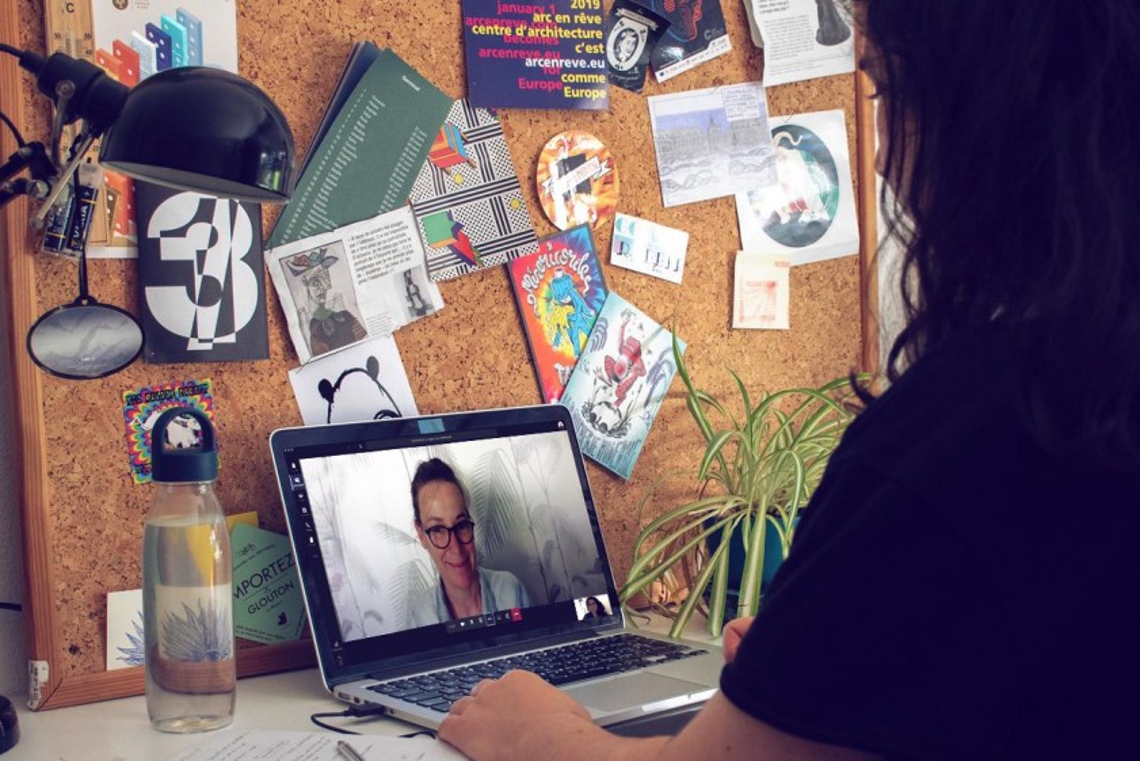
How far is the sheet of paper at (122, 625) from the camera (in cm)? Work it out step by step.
Opposite edges: (124, 590), (124, 668)
Physical size ~ 6.6 cm
Apparent size = 668 - 590 = 78 px
Focal length ~ 1200 px
Depth = focal length * physical size / apparent size = 1200 * 6.6 / 78 = 101.5 cm
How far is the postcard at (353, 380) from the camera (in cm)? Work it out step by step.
Opposite edges: (297, 407), (406, 371)
Physical size ~ 10.9 cm
Apparent size = sqrt((406 - 297)**2 + (407 - 371)**2) = 115 px
Depth = focal length * physical size / apparent size = 1200 * 10.9 / 115 = 113.7 cm
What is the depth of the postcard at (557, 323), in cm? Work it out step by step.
Opposite edges: (520, 256), (559, 399)
Physical size ~ 15.9 cm
Apparent size = sqrt((559 - 520)**2 + (399 - 256)**2) = 148 px
Depth = focal length * physical size / apparent size = 1200 * 15.9 / 148 = 128.9 cm
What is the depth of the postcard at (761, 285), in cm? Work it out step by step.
Opposite edges: (761, 253), (761, 330)
Physical size ~ 9.3 cm
Apparent size = 330 - 253 = 77 px
Depth = focal length * physical size / apparent size = 1200 * 9.3 / 77 = 144.9 cm
